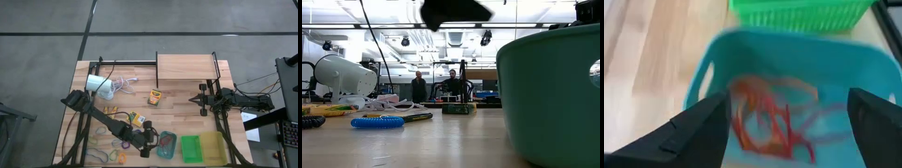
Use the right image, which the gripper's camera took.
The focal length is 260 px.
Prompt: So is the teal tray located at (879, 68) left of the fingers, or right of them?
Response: Right.

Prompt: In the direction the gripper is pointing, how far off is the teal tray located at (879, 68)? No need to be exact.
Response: ~10 cm.

